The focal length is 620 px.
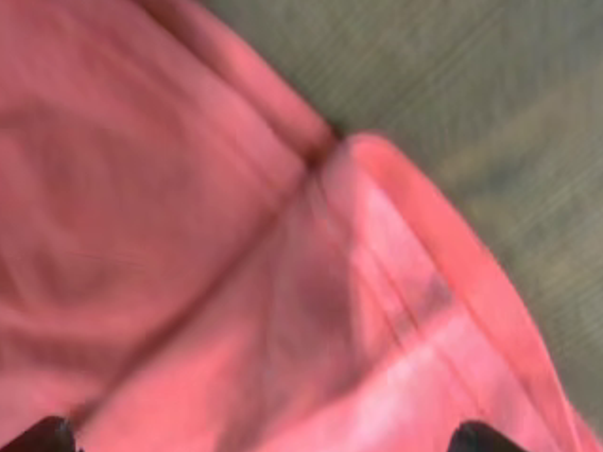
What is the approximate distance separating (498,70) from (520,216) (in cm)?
3.7

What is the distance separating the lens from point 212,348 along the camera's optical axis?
0.207 meters

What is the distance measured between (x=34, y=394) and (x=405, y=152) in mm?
182

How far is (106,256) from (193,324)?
42 mm

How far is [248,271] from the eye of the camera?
19.6cm

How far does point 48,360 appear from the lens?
24.0cm

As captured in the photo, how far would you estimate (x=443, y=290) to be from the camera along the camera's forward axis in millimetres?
171

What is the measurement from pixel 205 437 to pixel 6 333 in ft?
0.323

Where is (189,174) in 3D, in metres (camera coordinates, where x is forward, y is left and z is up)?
(0.198, 0.036, 0.017)

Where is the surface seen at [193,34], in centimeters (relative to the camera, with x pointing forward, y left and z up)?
(18.8, 3.3, 5.9)

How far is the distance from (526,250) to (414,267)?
29 mm

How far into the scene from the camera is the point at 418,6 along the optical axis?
0.524 ft

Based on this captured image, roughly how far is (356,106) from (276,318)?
0.229 ft

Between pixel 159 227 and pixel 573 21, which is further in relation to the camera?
pixel 159 227

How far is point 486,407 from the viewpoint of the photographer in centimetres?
17.2

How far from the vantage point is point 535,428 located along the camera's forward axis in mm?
168

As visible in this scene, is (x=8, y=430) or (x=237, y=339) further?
(x=8, y=430)

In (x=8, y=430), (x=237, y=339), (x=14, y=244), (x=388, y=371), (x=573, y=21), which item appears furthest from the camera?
(x=8, y=430)

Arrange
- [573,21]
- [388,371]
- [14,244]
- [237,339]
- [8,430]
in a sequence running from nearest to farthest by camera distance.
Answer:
1. [573,21]
2. [388,371]
3. [237,339]
4. [14,244]
5. [8,430]

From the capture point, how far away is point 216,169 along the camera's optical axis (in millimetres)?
193

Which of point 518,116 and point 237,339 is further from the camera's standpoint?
point 237,339

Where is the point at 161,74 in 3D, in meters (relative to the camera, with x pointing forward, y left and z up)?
(0.193, 0.045, 0.048)

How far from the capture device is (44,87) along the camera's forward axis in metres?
0.208
